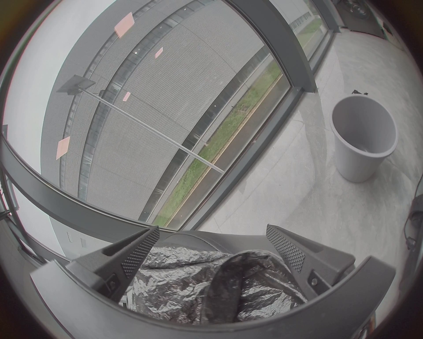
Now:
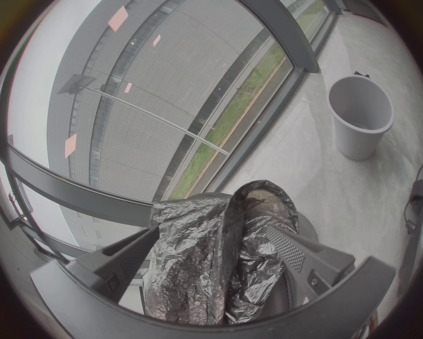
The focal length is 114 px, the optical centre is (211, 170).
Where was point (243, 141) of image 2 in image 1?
[238, 160]
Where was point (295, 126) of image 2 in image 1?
[293, 147]
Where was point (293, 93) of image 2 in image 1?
[290, 112]
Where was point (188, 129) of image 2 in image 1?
[182, 143]
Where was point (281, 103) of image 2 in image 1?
[278, 123]
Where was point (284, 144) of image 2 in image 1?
[280, 165]
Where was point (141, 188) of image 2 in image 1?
[129, 205]
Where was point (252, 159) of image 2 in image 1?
[247, 180]
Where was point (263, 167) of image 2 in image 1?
[259, 189]
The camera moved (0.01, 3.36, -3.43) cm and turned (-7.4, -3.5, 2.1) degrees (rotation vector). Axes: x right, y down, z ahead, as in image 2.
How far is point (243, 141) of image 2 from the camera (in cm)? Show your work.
Match in image 1: (238, 160)
Lens distortion: small
Without the rotation = (238, 160) rotated by (7.4, 3.5, -2.1) degrees = (245, 143)
Disparity in x = 245 - 243 = 2 px, too small to triangulate
Depth by eye ≈ 71.0 cm
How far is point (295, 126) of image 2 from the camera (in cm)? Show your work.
Match in image 1: (293, 147)
Lens distortion: too large to triangulate
Depth by eye ≈ 49.7 cm
